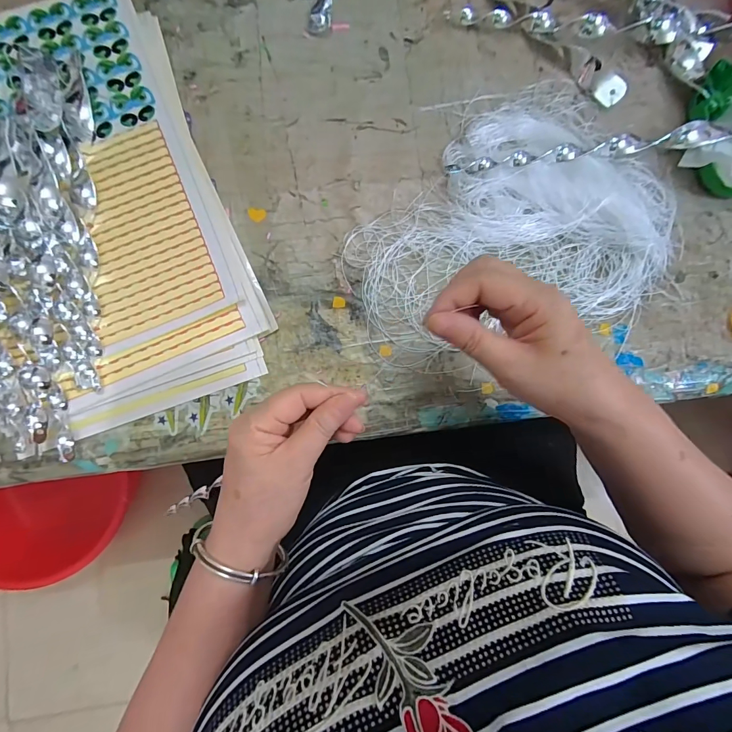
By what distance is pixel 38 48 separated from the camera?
13.24 inches

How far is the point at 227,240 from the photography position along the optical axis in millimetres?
332

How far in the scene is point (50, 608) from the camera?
902 mm

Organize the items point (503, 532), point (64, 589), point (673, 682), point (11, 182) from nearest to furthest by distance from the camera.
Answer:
point (673, 682)
point (503, 532)
point (11, 182)
point (64, 589)

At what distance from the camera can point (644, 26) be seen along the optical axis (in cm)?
36.1

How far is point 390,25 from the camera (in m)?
0.372

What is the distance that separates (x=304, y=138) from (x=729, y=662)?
451 mm

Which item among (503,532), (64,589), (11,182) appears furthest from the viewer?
(64,589)

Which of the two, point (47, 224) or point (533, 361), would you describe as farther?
point (47, 224)

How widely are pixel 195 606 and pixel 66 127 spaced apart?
393 millimetres

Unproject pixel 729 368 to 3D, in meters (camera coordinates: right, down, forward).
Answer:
(0.352, 0.003, 0.357)

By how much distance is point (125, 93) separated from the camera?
13.23 inches

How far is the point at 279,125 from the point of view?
356 mm

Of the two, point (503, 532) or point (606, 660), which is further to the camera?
point (503, 532)

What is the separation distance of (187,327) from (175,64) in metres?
0.259

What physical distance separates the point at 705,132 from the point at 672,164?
0.116 feet

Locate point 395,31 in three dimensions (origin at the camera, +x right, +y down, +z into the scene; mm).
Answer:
(30, -338, 371)

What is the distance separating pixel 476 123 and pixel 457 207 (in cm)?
9.0

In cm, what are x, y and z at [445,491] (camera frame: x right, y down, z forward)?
(6.3, 9.9, 29.1)

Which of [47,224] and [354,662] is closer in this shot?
[354,662]

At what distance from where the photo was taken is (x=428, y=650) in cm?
17.5

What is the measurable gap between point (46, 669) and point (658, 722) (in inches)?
51.25

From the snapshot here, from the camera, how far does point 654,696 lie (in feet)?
0.486
